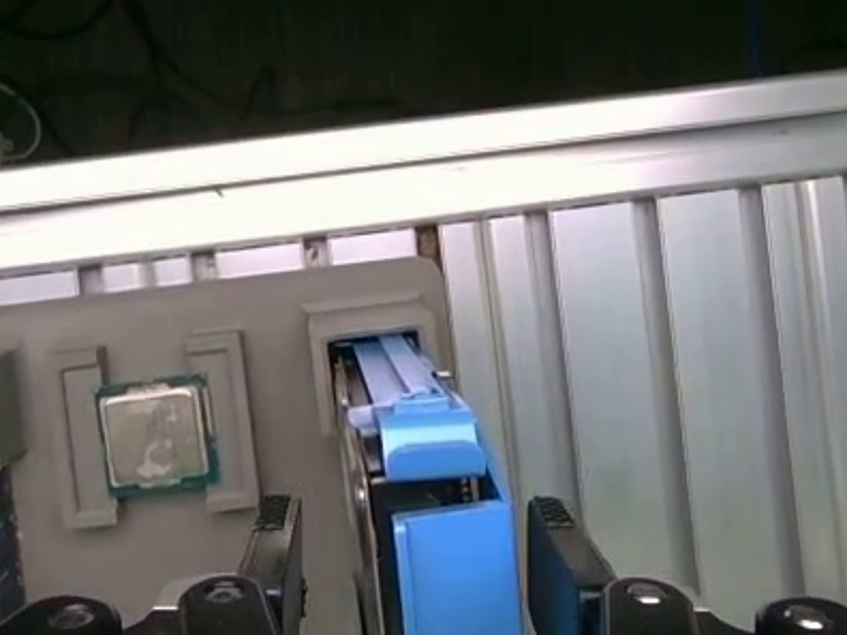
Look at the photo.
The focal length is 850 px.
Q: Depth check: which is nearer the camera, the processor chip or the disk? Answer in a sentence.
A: Of the processor chip and the disk, the one in front from the camera's view is the disk.
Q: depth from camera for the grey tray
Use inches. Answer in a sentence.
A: Looking through the camera, the grey tray is about 11.3 inches away.
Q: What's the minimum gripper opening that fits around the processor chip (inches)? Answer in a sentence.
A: The processor chip is approximately 1.4 inches in width.
